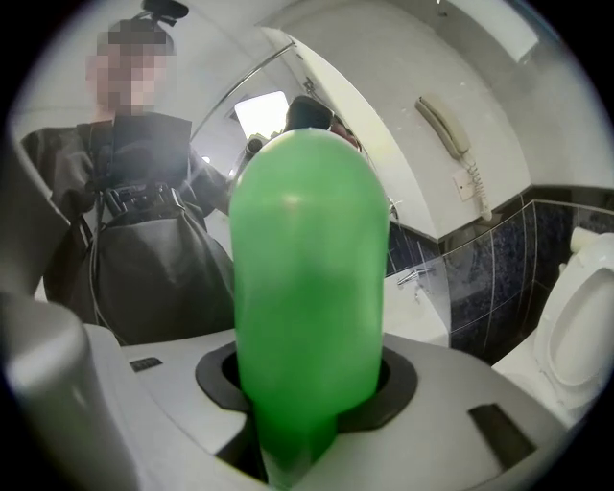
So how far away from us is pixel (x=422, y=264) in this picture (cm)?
The distance from the camera to pixel (x=422, y=264) comes out to 65 centimeters.
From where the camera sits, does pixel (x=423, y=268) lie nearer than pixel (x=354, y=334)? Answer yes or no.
no
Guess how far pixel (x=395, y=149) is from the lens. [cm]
Measured from the camera, pixel (x=395, y=149) is 38 centimeters away.
